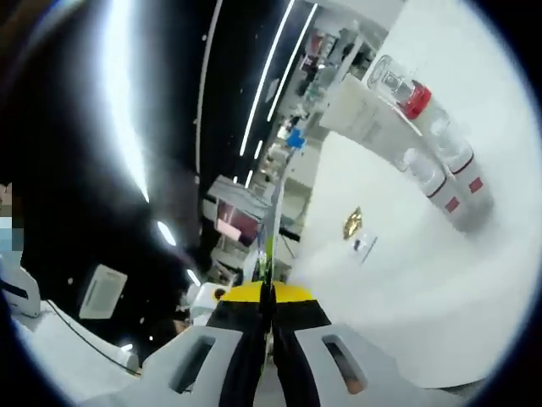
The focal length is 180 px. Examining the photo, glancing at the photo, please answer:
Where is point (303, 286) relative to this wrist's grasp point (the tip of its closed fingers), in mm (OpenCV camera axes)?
(91, 182, 346)

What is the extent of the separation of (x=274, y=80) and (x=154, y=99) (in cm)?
358.0

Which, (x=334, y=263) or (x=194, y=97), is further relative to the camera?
(x=194, y=97)

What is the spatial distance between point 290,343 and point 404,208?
27.5cm

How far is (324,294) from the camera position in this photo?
34.5 centimetres

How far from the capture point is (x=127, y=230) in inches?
87.32

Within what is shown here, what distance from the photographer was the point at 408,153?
104 mm

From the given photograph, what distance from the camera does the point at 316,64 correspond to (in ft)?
11.72

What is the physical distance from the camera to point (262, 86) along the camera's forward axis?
3.92 metres

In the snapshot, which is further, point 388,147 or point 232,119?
point 232,119

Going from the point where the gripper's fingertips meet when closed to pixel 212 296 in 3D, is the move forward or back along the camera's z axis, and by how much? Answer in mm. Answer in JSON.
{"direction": "forward", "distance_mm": 109}

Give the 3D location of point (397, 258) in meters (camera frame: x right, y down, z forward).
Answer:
(0.184, 0.077, 0.199)

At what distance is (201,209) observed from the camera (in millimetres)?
738

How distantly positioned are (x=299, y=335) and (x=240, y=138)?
16.565 feet

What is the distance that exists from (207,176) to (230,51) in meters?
3.03

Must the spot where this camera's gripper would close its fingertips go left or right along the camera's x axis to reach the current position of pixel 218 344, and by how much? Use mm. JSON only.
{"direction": "left", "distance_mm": 29}

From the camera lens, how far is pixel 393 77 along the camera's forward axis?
0.09m

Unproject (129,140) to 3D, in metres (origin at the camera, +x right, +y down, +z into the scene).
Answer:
(-1.632, -0.748, 1.542)

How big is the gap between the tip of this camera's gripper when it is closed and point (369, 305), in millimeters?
185

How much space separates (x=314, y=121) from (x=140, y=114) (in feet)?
7.16

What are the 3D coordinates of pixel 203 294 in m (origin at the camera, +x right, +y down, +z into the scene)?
(-0.098, 0.137, 0.235)

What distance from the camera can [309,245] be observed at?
1.934 feet

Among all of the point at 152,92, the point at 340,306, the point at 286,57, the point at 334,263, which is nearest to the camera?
the point at 340,306

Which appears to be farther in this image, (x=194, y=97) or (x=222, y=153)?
(x=222, y=153)

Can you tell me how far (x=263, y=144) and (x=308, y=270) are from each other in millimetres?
5306

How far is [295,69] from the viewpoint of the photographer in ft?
12.99

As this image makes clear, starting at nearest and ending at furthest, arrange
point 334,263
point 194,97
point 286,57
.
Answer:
point 334,263
point 194,97
point 286,57
